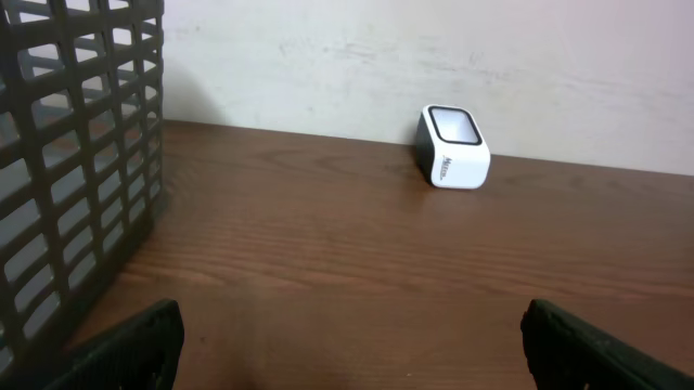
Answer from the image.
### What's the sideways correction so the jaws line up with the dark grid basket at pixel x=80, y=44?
left: 15.0 centimeters

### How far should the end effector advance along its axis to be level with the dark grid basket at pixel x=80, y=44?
14.2 centimeters

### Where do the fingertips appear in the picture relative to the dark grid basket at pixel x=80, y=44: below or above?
below

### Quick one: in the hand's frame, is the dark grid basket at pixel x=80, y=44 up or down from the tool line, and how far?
up: 6.2 centimeters

